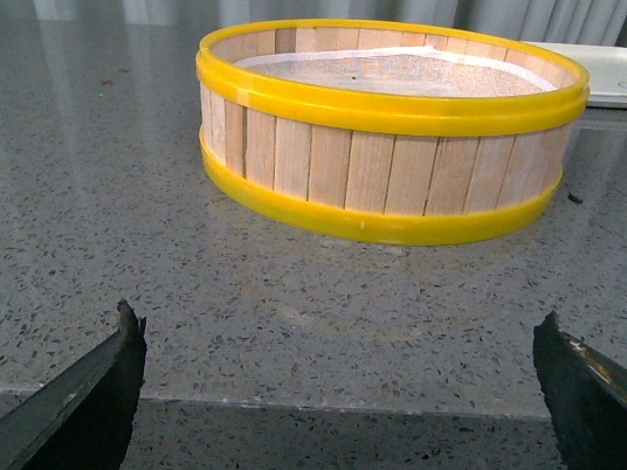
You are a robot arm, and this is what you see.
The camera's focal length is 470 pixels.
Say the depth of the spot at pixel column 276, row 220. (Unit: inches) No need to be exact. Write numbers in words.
nine inches
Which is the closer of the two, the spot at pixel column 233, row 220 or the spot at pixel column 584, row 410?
the spot at pixel column 584, row 410
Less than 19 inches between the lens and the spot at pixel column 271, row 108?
yes
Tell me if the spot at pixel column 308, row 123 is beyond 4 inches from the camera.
yes
